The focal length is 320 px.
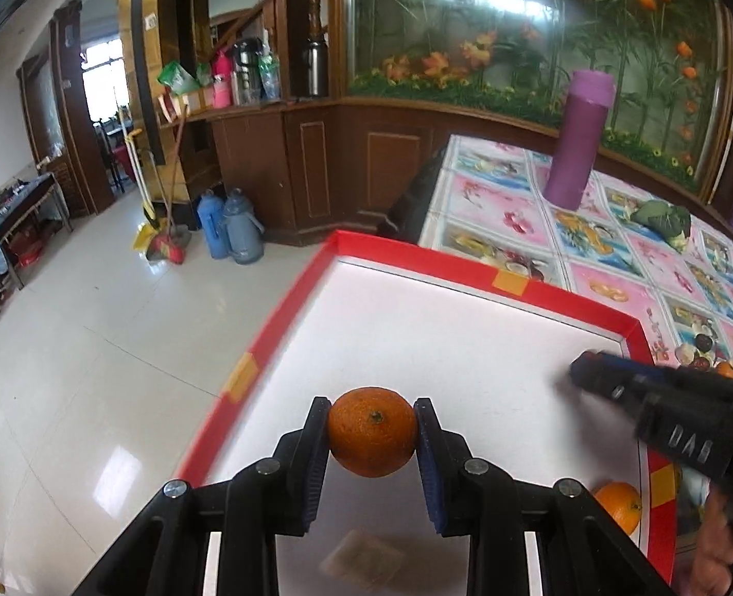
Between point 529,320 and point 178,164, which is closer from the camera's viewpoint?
point 529,320

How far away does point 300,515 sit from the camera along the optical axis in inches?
2.45

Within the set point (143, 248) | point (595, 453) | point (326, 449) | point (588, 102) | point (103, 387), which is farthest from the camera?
point (143, 248)

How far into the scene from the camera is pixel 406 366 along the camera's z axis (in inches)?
7.26

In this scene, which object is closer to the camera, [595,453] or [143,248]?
[595,453]

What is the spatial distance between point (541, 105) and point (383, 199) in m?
0.872

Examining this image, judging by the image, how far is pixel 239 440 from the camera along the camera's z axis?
0.476 feet

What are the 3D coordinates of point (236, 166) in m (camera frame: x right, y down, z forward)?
(-0.639, -0.658, 1.386)

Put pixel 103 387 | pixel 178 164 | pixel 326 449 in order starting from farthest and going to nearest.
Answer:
1. pixel 178 164
2. pixel 103 387
3. pixel 326 449

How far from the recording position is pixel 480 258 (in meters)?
0.282

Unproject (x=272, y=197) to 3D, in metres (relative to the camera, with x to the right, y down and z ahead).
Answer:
(-0.459, -0.498, 1.462)

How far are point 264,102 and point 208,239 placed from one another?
2.454 feet

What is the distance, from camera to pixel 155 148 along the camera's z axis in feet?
4.809

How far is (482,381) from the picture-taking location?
0.179 meters

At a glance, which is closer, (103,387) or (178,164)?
(103,387)

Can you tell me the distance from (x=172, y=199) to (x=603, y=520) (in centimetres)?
220.7

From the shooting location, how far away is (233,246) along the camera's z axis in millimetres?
1487

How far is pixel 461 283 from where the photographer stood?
0.231m

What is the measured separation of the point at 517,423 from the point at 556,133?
4.266 ft

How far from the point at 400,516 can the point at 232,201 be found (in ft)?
4.952

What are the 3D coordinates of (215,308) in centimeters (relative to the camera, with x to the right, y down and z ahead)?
(-68.8, 3.7, 133.5)

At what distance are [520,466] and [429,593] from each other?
8.2 cm

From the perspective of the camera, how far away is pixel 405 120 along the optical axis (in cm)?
117.4
